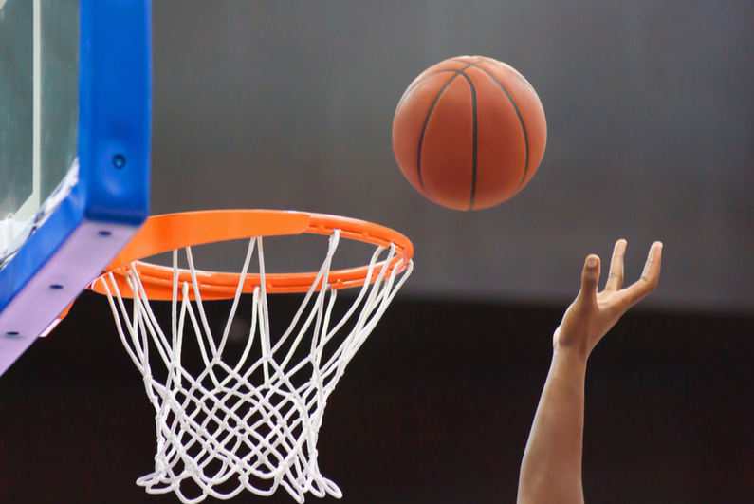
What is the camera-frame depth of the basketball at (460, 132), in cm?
557.8
